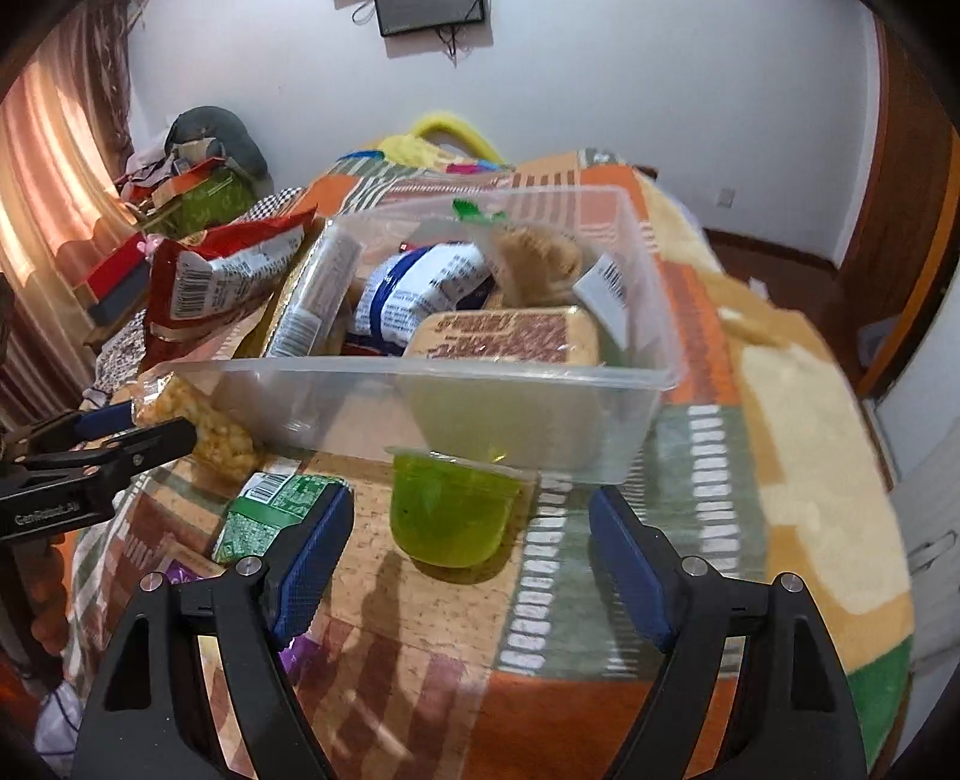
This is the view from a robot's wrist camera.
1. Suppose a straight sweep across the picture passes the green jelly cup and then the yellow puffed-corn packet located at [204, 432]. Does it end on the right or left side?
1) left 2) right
1
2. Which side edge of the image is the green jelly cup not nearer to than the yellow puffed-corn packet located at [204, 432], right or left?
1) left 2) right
1
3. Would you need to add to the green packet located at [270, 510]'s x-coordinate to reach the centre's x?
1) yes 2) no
1
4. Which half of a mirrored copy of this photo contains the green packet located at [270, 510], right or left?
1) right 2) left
1
